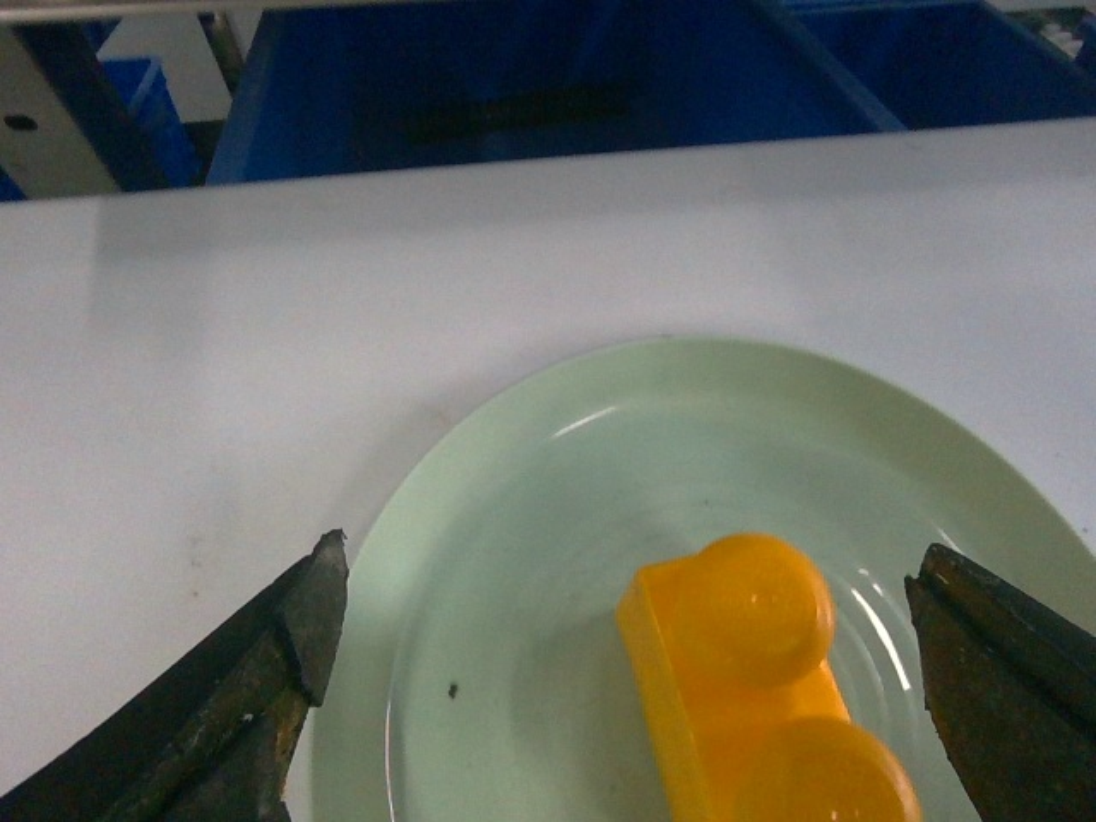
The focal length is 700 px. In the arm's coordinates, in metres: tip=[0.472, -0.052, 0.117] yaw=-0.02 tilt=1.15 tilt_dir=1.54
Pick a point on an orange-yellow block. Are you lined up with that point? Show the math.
Orange-yellow block: pixel (725, 625)
Going straight down, the gripper lands at: (600, 704)
Gap right in the image: about 0.019 m
Gap up in the image: about 0.001 m
Image right, in the arm's axes = (cos(yaw), sin(yaw)) = (cos(-0.02), sin(-0.02)) = (1.000, -0.020)
Image up, in the arm's axes = (-sin(yaw), cos(yaw)) = (0.020, 1.000)
Move = gap right * image right + gap up * image up = 0.019 * (1.000, -0.020) + 0.001 * (0.020, 1.000) = (0.019, 0.001) m
New position = tip + move = (0.472, -0.052) + (0.019, 0.001) = (0.491, -0.051) m
Length of the move = sqrt(0.019^2 + 0.001^2) = 0.019 m
Lined up (within 0.02 m)? 0.019 < 0.02, so yes
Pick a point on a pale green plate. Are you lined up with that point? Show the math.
Pale green plate: pixel (485, 702)
Going straight down, the gripper lands at: (600, 704)
Gap right in the image: about -0.027 m
Gap up in the image: about 0.000 m
Image right, in the arm's axes = (cos(yaw), sin(yaw)) = (cos(-0.02), sin(-0.02)) = (1.000, -0.020)
Image up, in the arm's axes = (-sin(yaw), cos(yaw)) = (0.020, 1.000)
Move = gap right * image right + gap up * image up = -0.027 * (1.000, -0.020) + 0.000 * (0.020, 1.000) = (-0.027, 0.001) m
New position = tip + move = (0.472, -0.052) + (-0.027, 0.001) = (0.445, -0.051) m
Length of the move = sqrt((-0.027)^2 + 0.001^2) = 0.027 m
Lined up (within 0.02 m)? 0.027 >= 0.02, so no
